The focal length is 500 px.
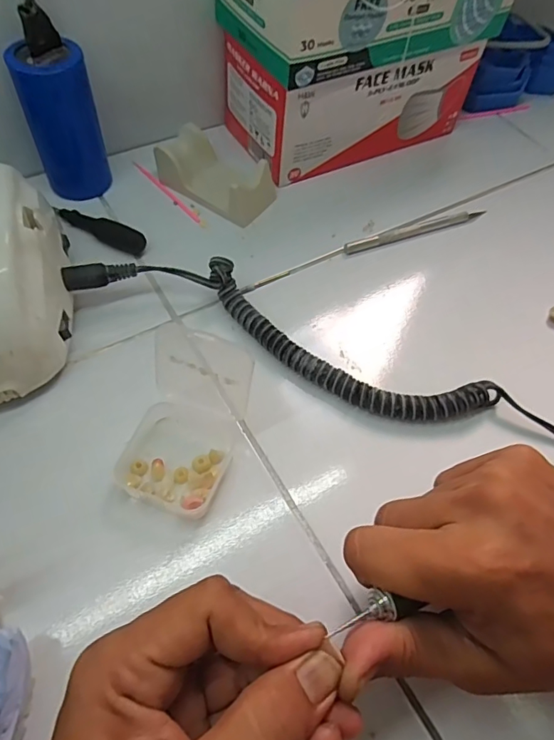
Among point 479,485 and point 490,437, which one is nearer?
point 479,485

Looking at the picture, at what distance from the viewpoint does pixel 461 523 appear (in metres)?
0.202

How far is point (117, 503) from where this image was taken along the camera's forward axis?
277 millimetres

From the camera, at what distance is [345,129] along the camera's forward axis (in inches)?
16.05

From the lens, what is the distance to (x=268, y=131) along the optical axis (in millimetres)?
395

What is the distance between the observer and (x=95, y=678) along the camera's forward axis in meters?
0.172

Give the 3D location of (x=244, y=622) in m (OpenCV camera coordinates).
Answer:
(-0.012, 0.094, 0.185)

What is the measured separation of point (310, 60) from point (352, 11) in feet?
0.125

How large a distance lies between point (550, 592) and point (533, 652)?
0.023 m

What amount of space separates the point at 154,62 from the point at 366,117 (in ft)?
0.790

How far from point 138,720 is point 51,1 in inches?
21.86

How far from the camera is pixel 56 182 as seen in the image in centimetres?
38.6

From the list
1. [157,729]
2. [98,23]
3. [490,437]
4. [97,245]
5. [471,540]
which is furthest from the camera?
[98,23]

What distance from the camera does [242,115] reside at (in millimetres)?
418

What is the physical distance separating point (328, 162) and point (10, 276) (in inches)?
10.91

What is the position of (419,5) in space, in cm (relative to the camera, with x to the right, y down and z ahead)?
(9.9, -25.3, 34.3)

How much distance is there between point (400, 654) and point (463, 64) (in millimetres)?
443

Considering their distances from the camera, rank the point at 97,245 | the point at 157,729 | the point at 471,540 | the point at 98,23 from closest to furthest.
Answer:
the point at 157,729 → the point at 471,540 → the point at 97,245 → the point at 98,23

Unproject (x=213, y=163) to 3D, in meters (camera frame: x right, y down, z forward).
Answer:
(-0.054, -0.175, 0.421)

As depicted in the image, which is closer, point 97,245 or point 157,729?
point 157,729

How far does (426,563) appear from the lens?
0.630ft

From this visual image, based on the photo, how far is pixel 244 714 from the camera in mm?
164

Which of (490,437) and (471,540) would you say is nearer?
(471,540)
